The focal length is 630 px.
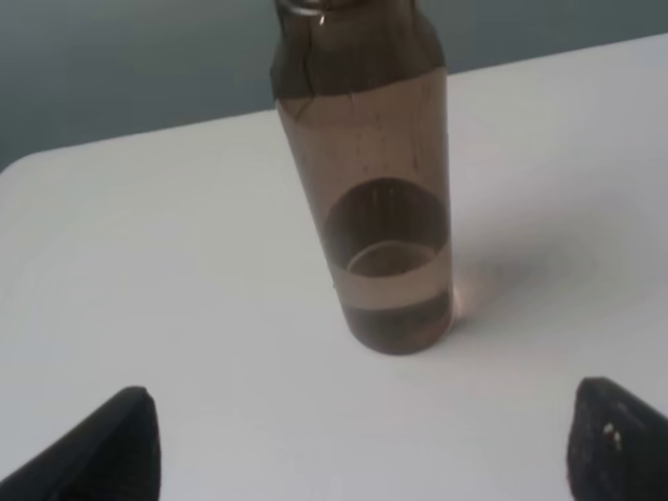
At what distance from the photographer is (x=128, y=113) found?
71.1 cm

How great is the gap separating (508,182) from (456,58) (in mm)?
264

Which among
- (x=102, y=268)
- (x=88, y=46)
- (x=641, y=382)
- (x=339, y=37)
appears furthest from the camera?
(x=88, y=46)

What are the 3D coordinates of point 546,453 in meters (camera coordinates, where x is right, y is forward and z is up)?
(0.095, 0.287, -0.092)

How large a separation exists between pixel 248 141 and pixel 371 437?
261 millimetres

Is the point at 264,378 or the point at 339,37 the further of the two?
the point at 264,378

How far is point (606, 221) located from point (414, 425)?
0.169m

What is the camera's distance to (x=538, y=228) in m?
0.377

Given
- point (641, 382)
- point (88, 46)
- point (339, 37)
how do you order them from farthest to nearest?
point (88, 46) > point (641, 382) > point (339, 37)

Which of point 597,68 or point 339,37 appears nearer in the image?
point 339,37

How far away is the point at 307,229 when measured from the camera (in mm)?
411

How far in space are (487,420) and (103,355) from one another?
0.217 metres

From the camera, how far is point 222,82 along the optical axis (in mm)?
685

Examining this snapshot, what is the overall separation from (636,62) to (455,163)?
0.161 m

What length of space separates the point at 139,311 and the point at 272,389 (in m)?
0.107

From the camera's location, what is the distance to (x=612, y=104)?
0.437 metres

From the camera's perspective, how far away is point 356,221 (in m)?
0.265

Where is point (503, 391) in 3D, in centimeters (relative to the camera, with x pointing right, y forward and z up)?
(8.3, 31.0, -7.0)

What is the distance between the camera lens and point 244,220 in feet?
1.401

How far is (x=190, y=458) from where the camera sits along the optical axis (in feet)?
1.032

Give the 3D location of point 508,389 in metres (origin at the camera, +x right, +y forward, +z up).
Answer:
(0.085, 0.310, -0.069)

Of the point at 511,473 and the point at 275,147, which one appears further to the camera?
the point at 275,147

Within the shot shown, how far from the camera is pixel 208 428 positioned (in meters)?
0.324
